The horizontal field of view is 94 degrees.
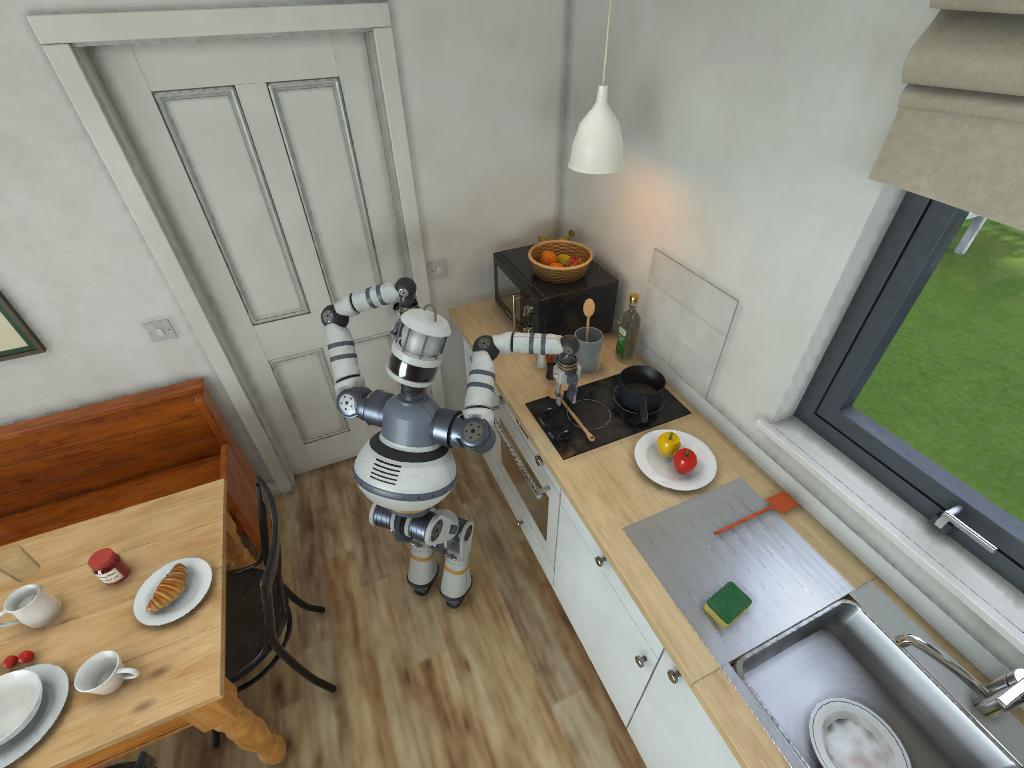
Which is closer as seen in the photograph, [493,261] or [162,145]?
[162,145]

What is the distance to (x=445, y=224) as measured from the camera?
2056 millimetres

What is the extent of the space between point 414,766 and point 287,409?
1595mm

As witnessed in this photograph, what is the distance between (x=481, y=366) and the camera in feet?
4.937

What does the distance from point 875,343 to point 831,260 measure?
24.3 centimetres

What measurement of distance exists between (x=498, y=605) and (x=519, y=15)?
230.8cm

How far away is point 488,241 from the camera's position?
2.188m

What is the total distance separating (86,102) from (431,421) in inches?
53.11

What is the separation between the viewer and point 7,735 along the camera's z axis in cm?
106.8

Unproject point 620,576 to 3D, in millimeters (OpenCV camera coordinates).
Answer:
(284, 503, 1254)

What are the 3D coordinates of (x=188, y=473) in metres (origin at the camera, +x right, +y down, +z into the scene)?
(-1.422, 0.394, 2.110)

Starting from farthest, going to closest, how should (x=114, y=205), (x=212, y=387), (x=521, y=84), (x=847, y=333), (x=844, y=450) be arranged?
(x=212, y=387) → (x=521, y=84) → (x=114, y=205) → (x=844, y=450) → (x=847, y=333)

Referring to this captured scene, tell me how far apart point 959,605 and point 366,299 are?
1723mm

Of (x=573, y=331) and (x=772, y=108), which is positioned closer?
(x=772, y=108)

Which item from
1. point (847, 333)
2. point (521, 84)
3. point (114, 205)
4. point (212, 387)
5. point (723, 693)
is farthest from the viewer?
point (212, 387)

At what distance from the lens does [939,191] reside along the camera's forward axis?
2.848 feet

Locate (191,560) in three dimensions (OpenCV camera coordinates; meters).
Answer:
(-0.961, 0.529, 1.439)

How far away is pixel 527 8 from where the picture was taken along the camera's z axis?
1706mm

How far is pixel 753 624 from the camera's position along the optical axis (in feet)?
3.729

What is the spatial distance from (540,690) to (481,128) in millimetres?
2189

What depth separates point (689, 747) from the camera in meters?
1.223

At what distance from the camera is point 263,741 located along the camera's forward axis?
4.953 feet

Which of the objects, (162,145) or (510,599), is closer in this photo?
(162,145)
